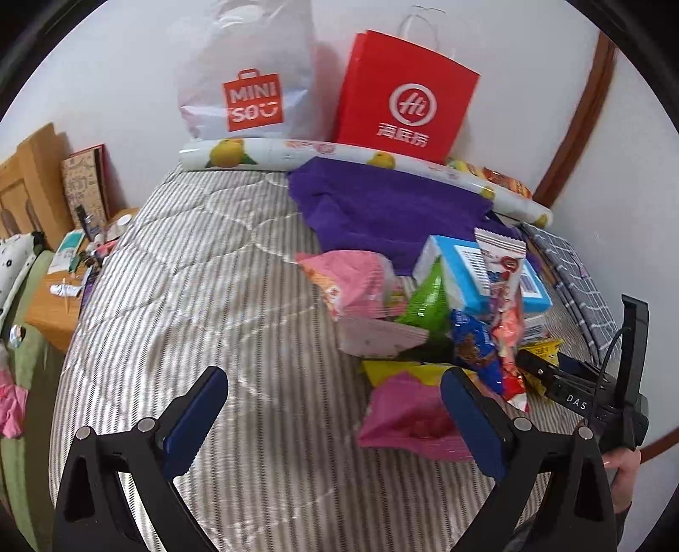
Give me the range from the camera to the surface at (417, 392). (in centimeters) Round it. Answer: ~13 cm.
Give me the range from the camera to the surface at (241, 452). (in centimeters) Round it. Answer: ~14 cm.
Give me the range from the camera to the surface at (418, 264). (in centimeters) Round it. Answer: ~27 cm.
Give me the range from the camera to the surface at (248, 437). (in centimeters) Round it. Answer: ~15 cm.
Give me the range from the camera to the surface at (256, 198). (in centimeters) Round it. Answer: ~33 cm.
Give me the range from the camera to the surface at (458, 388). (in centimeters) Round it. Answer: ~9 cm.
